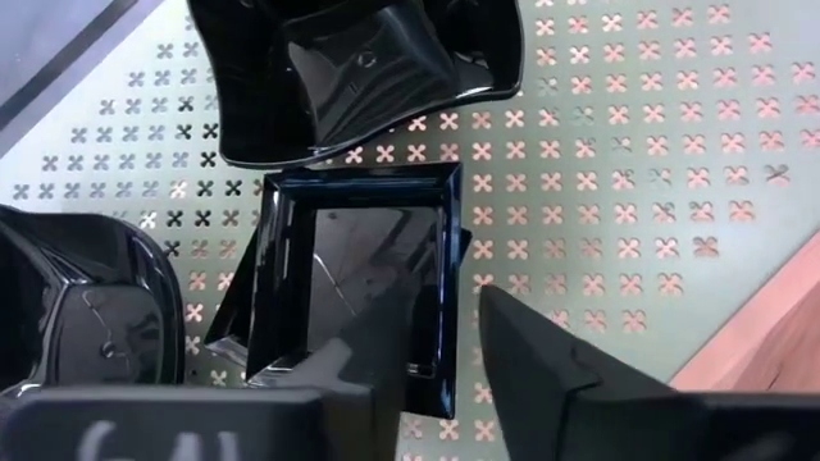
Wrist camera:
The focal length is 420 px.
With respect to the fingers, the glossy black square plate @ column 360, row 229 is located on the left.
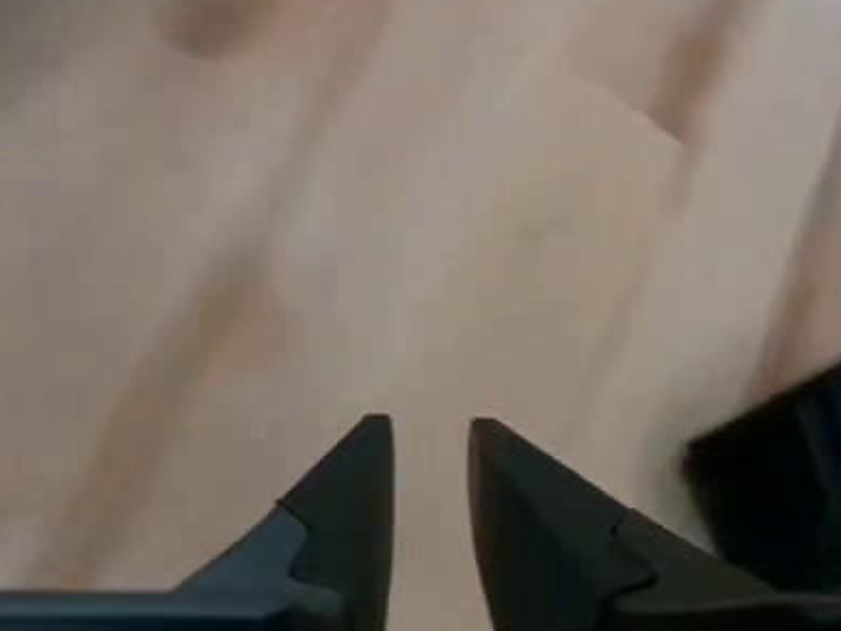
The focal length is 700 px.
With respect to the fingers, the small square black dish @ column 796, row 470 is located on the right.
